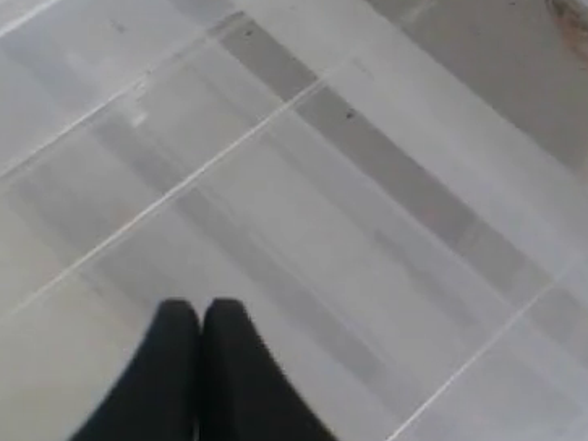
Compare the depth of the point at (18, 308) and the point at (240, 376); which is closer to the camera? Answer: The point at (240, 376)
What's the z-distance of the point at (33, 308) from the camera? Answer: 12.1 inches
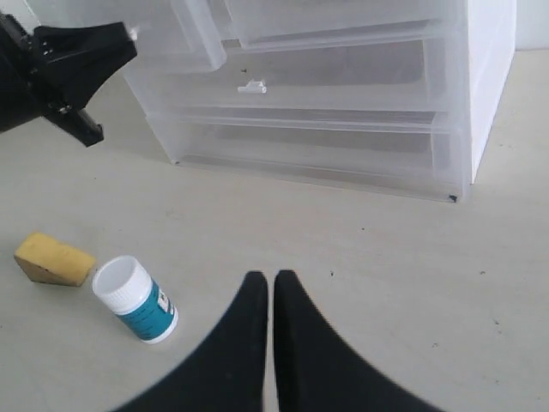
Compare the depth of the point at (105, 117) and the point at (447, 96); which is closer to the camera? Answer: The point at (447, 96)
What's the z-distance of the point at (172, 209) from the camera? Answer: 18.9 inches
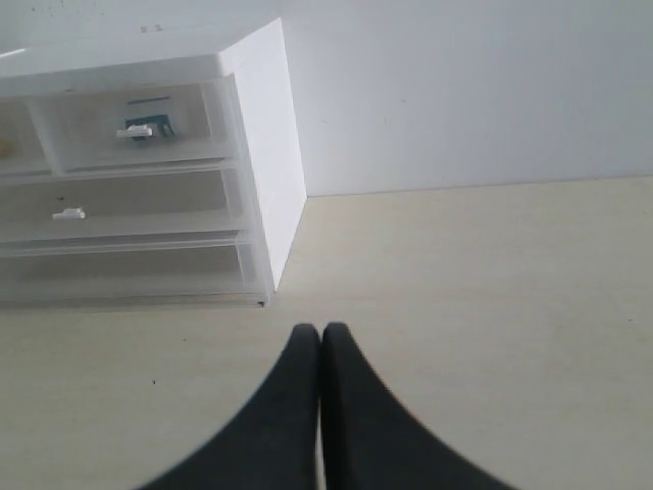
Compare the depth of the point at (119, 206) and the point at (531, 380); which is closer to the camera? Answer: The point at (531, 380)
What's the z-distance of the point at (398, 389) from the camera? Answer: 15.1 inches
